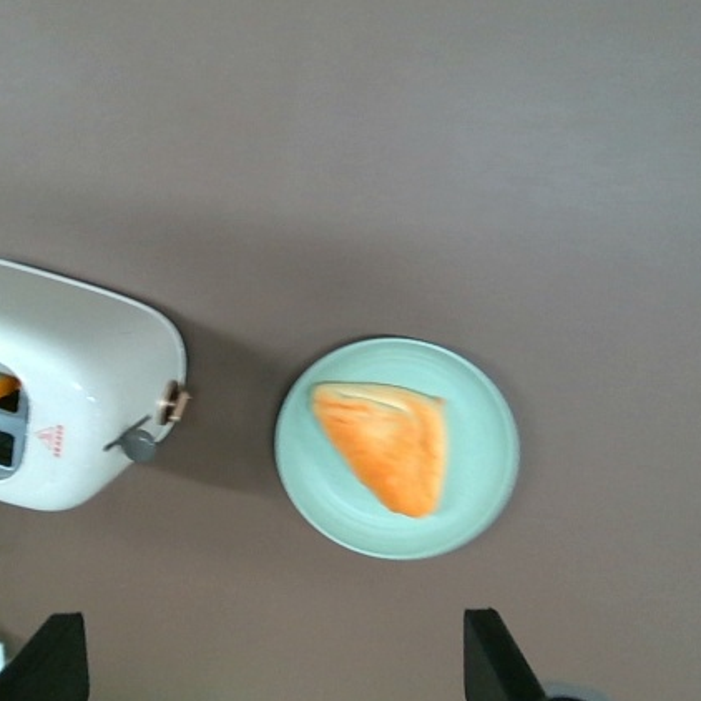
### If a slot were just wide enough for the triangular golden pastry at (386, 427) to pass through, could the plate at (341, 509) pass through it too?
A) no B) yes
A

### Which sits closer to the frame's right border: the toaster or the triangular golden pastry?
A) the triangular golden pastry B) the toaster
A

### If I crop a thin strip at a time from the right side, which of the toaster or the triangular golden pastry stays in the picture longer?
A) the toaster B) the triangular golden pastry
A

